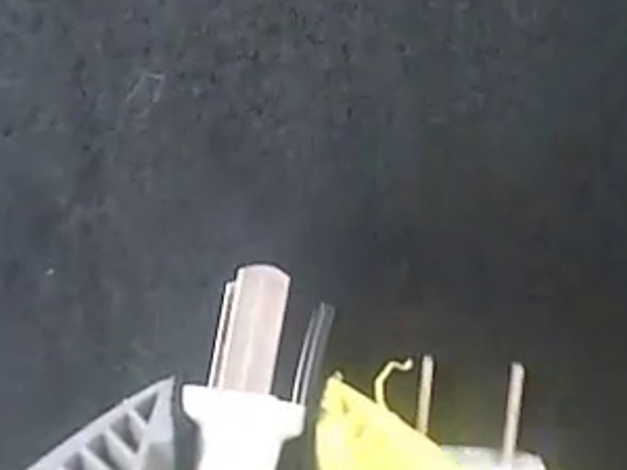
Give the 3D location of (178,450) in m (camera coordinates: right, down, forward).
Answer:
(-0.017, 0.027, 0.116)

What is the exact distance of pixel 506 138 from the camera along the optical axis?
125 mm

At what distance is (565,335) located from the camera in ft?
0.409

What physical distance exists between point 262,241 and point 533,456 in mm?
46

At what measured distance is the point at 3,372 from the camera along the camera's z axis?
0.128 metres

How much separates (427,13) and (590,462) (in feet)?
0.205

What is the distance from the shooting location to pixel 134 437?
0.378ft

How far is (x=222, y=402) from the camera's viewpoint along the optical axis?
0.118 metres

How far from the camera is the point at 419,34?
125 mm

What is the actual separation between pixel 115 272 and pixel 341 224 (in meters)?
0.031

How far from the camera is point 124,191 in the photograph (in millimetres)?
128

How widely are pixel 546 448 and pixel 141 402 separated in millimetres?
53

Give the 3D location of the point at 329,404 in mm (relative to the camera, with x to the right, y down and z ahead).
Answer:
(2, 22, 121)

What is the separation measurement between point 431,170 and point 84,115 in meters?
0.047

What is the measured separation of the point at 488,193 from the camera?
125mm

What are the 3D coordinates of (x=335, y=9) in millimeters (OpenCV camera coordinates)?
(3, -29, 126)

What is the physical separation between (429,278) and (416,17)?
0.034 m

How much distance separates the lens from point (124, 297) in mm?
127
